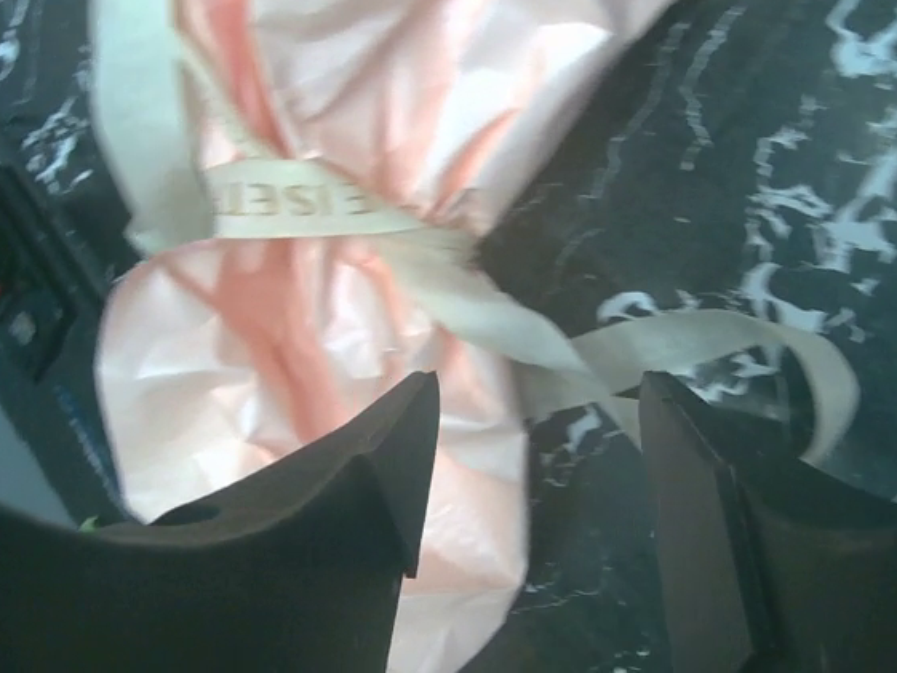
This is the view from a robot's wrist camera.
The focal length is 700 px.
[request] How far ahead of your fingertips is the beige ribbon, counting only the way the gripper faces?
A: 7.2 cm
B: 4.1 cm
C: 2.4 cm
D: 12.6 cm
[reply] A
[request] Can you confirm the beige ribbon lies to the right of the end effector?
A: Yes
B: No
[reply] B
